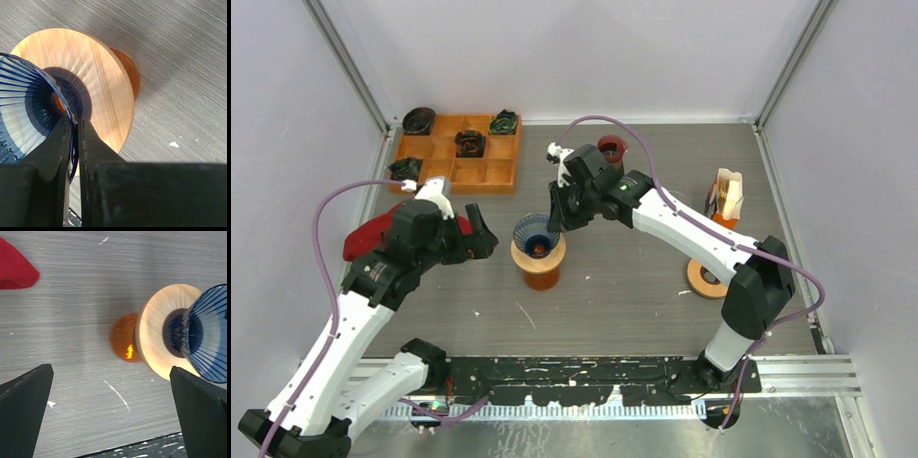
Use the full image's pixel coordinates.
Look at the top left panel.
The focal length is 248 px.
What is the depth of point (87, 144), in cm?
9.9
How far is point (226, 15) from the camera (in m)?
0.255
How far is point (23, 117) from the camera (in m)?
0.190
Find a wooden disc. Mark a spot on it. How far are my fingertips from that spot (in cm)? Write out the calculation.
Where the fingertips would meet: pixel (74, 123), depth ≈ 14.9 cm
Wooden disc: pixel (99, 67), depth ≈ 17.5 cm
Forward = object depth - fingertip depth = 17.5 - 14.9 = 2.6 cm
Right of the fingertips ≈ 1.7 cm
Down from the fingertips ≈ -3.6 cm
Straight-line distance = √(forward² + right² + down²) = √(2.6² + 1.7² + (-3.6)²) = 4.8 cm
